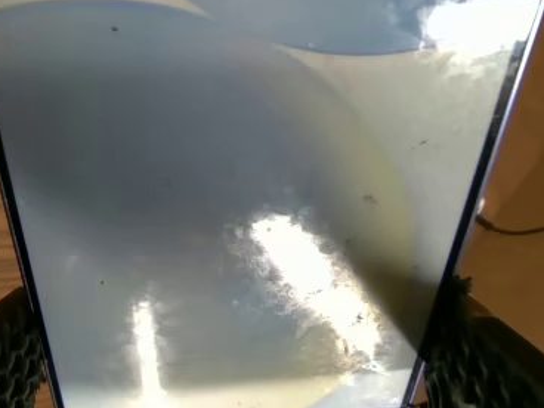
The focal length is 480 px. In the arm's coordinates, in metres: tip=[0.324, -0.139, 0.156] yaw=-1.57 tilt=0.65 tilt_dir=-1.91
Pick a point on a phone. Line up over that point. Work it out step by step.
Phone: pixel (250, 39)
Going straight down, the gripper lands at: (212, 314)
Error right in the image ≈ 0.006 m
Error up in the image ≈ 0.057 m
Image right, in the arm's axes = (cos(yaw), sin(yaw)) = (cos(-1.57), sin(-1.57)) = (0.001, -1.000)
Image up, in the arm's axes = (-sin(yaw), cos(yaw)) = (1.000, 0.001)
Move = error right × image right + error up × image up = 0.006 × (0.001, -1.000) + 0.057 × (1.000, 0.001) = (0.057, -0.006) m
Target = tip + move = (0.324, -0.139) + (0.057, -0.006) = (0.381, -0.145) m
Length of the move = √(0.057² + (-0.006)²) = 0.057 m
Lined up to begin with (within 0.02 m)? 0.057 ≥ 0.02, so no
